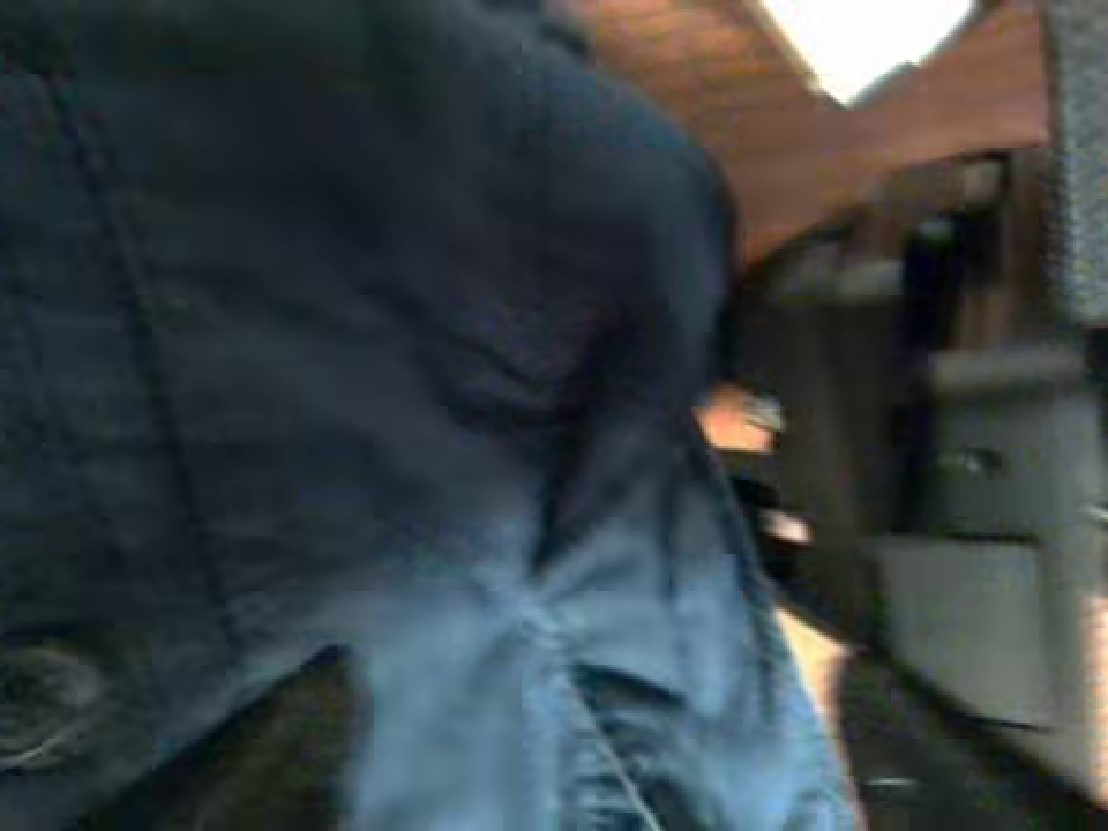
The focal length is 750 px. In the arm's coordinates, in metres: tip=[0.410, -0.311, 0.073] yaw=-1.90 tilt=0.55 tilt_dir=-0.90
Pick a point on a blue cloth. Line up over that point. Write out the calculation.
Blue cloth: pixel (296, 250)
Where the gripper would land: (503, 581)
Offset right in the image ≈ -0.040 m
Offset up in the image ≈ 0.064 m
Image right, in the arm's axes = (cos(yaw), sin(yaw)) = (cos(-1.90), sin(-1.90)) = (-0.323, -0.946)
Image up, in the arm's axes = (-sin(yaw), cos(yaw)) = (0.946, -0.323)
Move = offset right · image right + offset up · image up = -0.040 · (-0.323, -0.946) + 0.064 · (0.946, -0.323) = (0.073, 0.017) m
Goal = tip + move = (0.410, -0.311) + (0.073, 0.017) = (0.483, -0.294) m
Distance to move = √(0.073² + 0.017²) = 0.075 m
Lined up before the move (within 0.02 m)? 0.075 ≥ 0.02, so no
